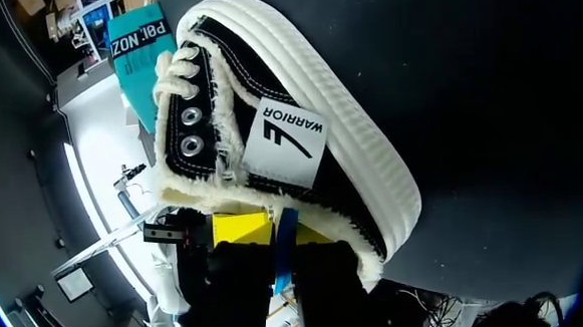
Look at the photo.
To get the shoe sliding toward the teal shoebox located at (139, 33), which side of it do I hit, left or right, camera view? Return JSON.
Answer:
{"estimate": "right"}
Suppose the frame were flipped horizontally; would the shoe then be leftward of the teal shoebox? Return JSON.
Answer:
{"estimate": "yes"}
A helper must lay a rope straight from the camera to one object. Which requires the shortest rope, the teal shoebox or the shoe? Return JSON.
Answer:
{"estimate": "the shoe"}
